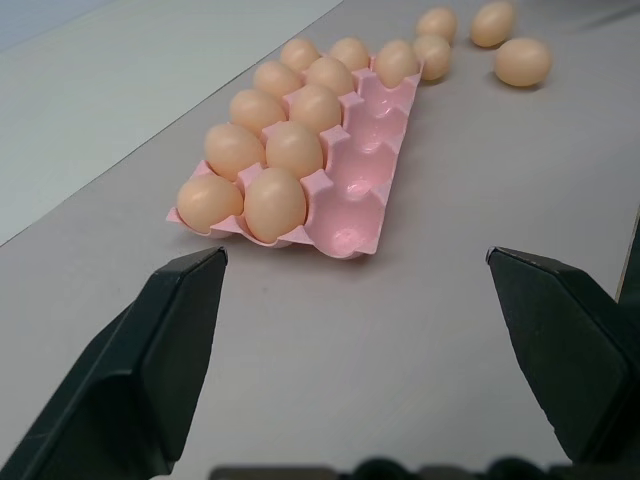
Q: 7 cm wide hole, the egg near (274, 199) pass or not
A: yes
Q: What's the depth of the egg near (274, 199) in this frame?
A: approximately 23.6 cm
